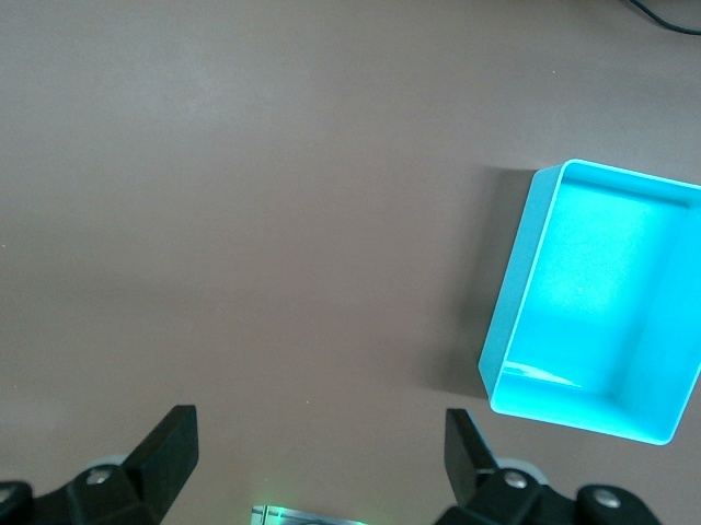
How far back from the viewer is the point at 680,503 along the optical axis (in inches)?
26.22

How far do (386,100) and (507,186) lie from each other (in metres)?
0.202

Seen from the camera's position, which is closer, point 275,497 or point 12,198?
point 12,198

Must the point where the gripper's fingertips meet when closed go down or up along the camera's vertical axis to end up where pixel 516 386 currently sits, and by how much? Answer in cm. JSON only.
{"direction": "down", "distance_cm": 11.5}

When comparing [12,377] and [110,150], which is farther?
[12,377]

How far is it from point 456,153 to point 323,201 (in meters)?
0.191

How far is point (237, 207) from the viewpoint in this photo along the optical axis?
1.936ft

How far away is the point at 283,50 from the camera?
549 mm

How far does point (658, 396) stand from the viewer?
54.0cm

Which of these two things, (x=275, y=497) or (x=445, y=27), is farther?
(x=275, y=497)

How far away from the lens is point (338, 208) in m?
0.588

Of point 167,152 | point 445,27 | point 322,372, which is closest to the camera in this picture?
point 445,27

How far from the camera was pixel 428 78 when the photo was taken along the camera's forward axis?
552 millimetres

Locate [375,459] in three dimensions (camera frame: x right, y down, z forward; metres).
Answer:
(0.034, 0.308, 0.663)

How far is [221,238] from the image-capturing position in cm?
59.9

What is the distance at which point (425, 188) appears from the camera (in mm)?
580

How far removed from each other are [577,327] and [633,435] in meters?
0.153

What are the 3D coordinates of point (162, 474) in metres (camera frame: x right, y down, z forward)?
(-0.055, 0.061, 0.121)

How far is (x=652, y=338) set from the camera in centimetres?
58.0

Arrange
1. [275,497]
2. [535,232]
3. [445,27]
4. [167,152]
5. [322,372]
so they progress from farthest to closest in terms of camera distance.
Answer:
1. [275,497]
2. [322,372]
3. [167,152]
4. [445,27]
5. [535,232]

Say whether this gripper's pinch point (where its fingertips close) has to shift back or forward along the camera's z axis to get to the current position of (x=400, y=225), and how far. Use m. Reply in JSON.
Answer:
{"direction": "forward", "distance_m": 0.427}

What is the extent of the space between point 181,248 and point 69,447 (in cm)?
38.4

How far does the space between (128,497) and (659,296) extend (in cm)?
68.6

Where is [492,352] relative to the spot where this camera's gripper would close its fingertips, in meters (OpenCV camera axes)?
(0.196, 0.058, 0.399)

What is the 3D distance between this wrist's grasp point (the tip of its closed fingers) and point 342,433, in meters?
0.531

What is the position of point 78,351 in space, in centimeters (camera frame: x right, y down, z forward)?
(-41.7, 13.3, 63.7)

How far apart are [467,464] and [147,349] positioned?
24.54 inches
